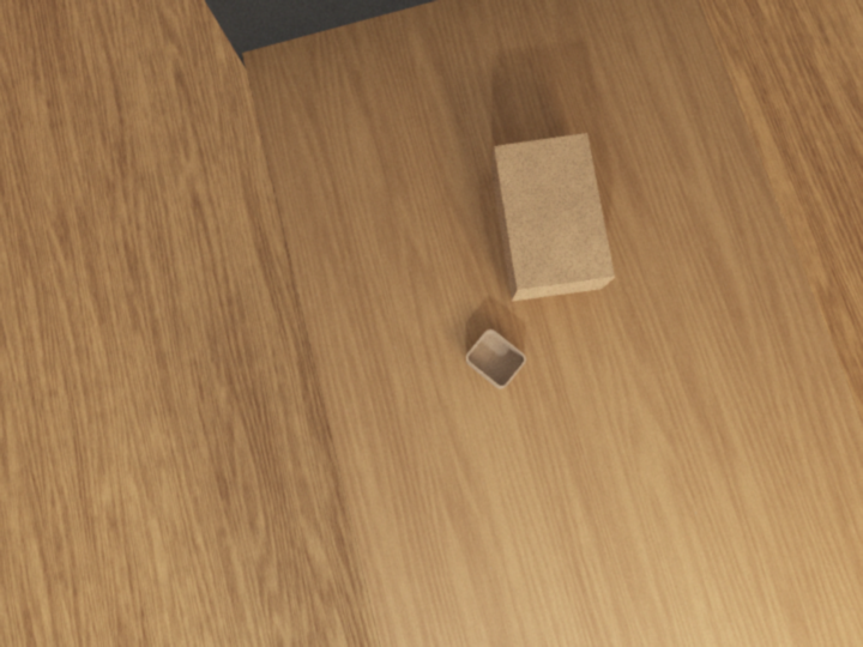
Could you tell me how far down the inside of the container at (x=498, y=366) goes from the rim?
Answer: 3 cm
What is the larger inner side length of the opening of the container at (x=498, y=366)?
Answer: 8 cm
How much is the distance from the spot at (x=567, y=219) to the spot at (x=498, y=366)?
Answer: 27 cm
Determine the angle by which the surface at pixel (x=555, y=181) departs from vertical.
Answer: 90 degrees
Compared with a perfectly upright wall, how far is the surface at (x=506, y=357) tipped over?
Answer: 89 degrees
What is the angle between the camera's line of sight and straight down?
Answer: 9 degrees
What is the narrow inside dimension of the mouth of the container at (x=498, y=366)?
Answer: 6 cm
